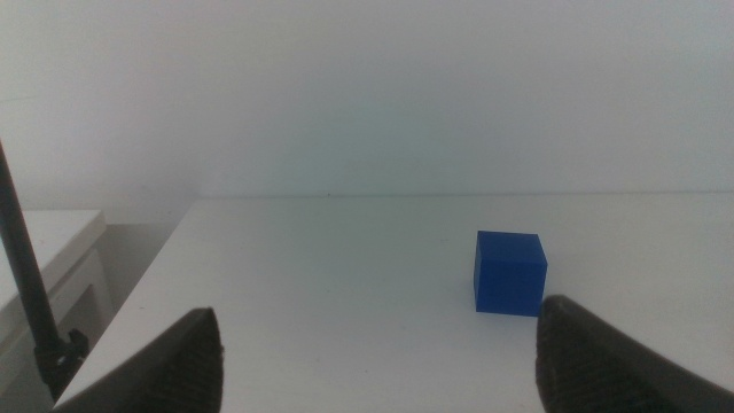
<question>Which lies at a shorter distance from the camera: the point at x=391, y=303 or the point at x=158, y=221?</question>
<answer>point at x=391, y=303</answer>
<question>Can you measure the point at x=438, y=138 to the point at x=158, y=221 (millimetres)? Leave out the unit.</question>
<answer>368</answer>
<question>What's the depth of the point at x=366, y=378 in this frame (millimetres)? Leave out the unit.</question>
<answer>368</answer>
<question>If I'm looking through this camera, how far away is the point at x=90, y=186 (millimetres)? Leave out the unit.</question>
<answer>644</answer>
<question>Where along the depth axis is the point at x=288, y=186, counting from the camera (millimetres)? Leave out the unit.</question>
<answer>644</answer>
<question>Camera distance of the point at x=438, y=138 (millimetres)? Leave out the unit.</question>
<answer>617</answer>
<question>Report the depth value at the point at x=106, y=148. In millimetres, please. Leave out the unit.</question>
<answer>623</answer>
